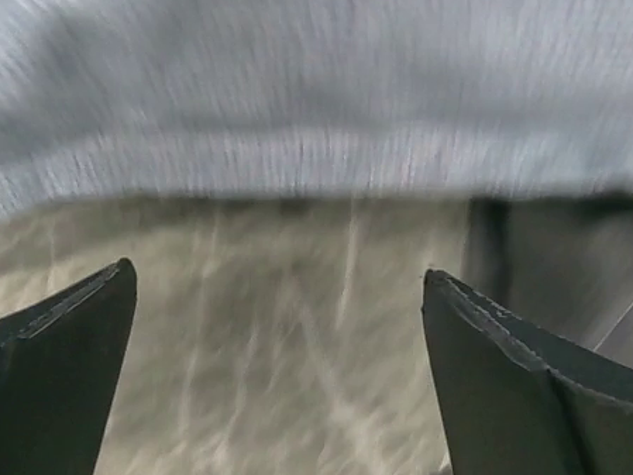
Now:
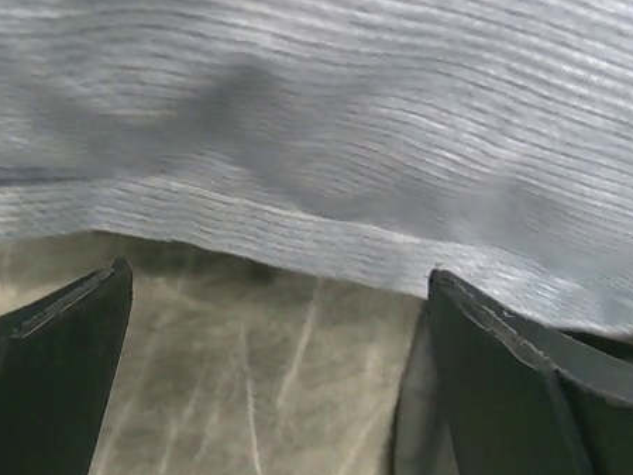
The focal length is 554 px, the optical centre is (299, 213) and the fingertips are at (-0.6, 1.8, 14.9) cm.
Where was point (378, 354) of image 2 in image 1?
[433, 258]
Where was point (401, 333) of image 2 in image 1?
[453, 232]
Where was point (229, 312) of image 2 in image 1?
[270, 249]
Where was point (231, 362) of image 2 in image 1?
[283, 296]
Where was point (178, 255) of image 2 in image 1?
[203, 209]
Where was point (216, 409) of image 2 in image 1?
[277, 341]
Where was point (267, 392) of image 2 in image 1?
[325, 316]
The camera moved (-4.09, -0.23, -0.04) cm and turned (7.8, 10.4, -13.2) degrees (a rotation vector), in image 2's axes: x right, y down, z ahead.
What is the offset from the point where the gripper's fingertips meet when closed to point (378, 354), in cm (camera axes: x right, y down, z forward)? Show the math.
In image 1: (433, 258)
Lens distortion: small
Without the rotation = (433, 258) rotated by (-7.8, -10.4, 13.2) degrees = (310, 351)
Shift in x = 310 − 378 = -68 px
Pixels from centre = 310 − 299 = 11 px
Depth = (focal length × move right − pixels from centre × move ahead) ÷ shift = (554 × (-4.09) − 11 × (-0.04)) ÷ (-68) = (-2265.86 − (-0.44)) ÷ (-68) = -2265.42 ÷ (-68) = 33.3 cm
Right of the camera = (x − centre x) × depth ÷ focal length = (378 − 299) × 33.3 ÷ 554 = 4.7 cm
Down from the camera = (y − centre y) × depth ÷ focal length = (354 − 213) × 33.3 ÷ 554 = 8.5 cm
From the fingertips = (right, down, depth) − fingertips = (4.7, 8.5, 33.3) − (-0.6, 1.8, 14.9) = (5.3, 6.7, 18.4) cm
Between the fingers? no
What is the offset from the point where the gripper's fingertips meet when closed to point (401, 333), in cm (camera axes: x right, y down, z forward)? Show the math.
In image 1: (453, 232)
Lens distortion: small
Without the rotation = (453, 232) rotated by (-7.8, -10.4, 13.2) degrees = (334, 329)
Shift in x = 334 − 401 = -67 px
Pixels from centre = 334 − 299 = 35 px
Depth = (focal length × move right − pixels from centre × move ahead) ÷ shift = (554 × (-4.09) − 35 × (-0.04)) ÷ (-67) = (-2265.86 − (-1.4)) ÷ (-67) = -2264.46 ÷ (-67) = 33.8 cm
Right of the camera = (x − centre x) × depth ÷ focal length = (401 − 299) × 33.8 ÷ 554 = 6.2 cm
Down from the camera = (y − centre y) × depth ÷ focal length = (333 − 213) × 33.8 ÷ 554 = 7.3 cm
From the fingertips = (right, down, depth) − fingertips = (6.2, 7.3, 33.8) − (-0.6, 1.8, 14.9) = (6.8, 5.5, 18.9) cm
Between the fingers? no
